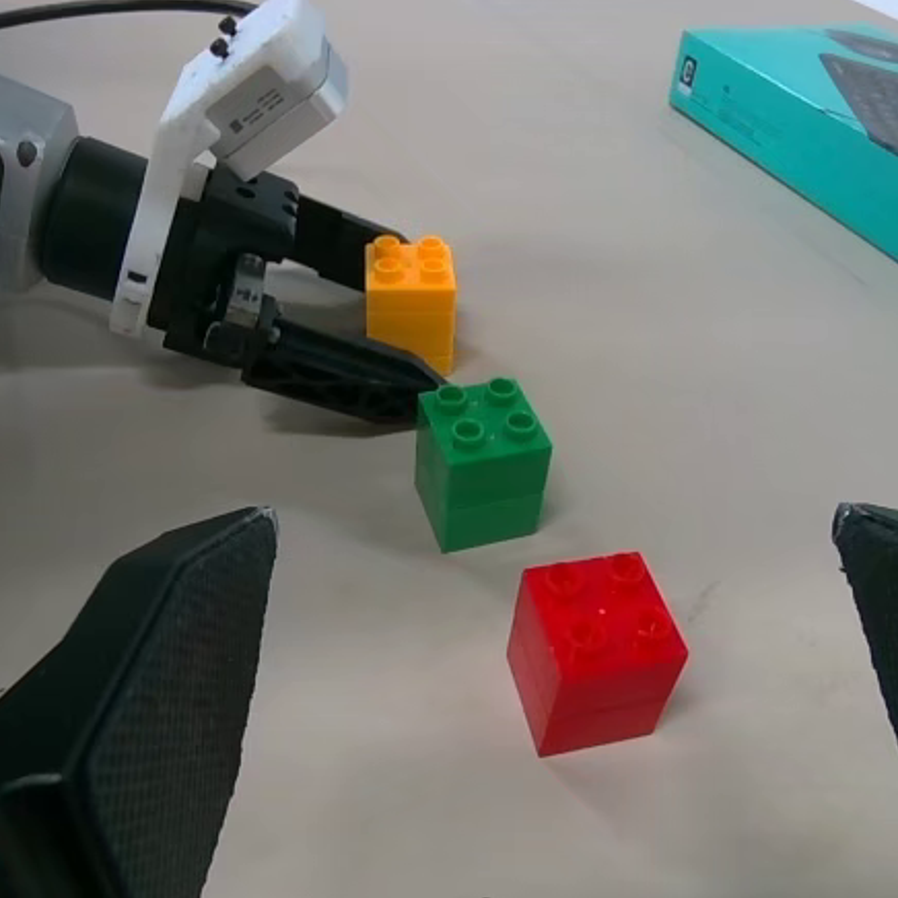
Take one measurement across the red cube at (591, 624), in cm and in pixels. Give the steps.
True span ≈ 4.6 cm
Edge pixels: (578, 560), (615, 742)
Span in pixels = √((615 - 578)² + (742 - 560)²) = 186 px
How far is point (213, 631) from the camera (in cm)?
7.8
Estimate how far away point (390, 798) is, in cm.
18.5
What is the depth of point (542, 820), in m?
0.184
